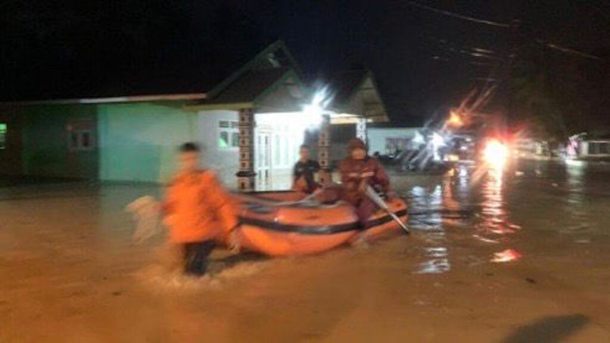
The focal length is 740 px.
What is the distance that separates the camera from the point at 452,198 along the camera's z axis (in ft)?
67.5

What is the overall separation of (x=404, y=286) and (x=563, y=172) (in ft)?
100

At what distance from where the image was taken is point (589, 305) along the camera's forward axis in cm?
762

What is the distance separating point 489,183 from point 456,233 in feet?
48.6

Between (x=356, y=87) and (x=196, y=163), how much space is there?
23.2 metres

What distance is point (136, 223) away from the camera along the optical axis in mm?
14008

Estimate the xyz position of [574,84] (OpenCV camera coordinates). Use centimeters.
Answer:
(2663, -856, 7319)

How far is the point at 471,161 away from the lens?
177 ft

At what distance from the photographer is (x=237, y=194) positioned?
35.2ft

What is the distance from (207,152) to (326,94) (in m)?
6.38

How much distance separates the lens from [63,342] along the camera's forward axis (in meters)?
6.30

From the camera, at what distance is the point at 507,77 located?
243ft

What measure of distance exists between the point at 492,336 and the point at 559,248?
5665mm

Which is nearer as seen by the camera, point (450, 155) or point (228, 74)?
point (228, 74)

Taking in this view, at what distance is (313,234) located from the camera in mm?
10305

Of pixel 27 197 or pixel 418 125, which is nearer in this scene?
pixel 27 197

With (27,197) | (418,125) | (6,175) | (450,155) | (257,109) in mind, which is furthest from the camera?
(418,125)

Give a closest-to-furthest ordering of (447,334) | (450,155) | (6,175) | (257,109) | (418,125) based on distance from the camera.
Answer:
(447,334), (257,109), (6,175), (450,155), (418,125)

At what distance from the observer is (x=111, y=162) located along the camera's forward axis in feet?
86.3

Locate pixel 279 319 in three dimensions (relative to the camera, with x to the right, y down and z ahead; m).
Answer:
(-0.24, 1.41, 7.06)

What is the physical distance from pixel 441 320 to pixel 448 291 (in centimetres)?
135

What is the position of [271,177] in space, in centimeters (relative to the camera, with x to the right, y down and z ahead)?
(-128, 22, 2873)
